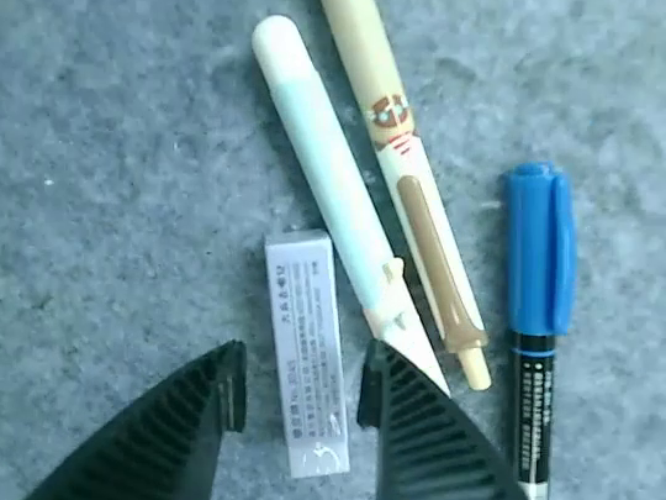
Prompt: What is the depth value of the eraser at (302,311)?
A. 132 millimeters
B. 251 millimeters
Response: A

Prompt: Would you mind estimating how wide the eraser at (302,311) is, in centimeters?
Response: 1.5 centimeters

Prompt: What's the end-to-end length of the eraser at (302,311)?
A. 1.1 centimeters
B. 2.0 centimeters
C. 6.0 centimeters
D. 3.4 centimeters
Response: C

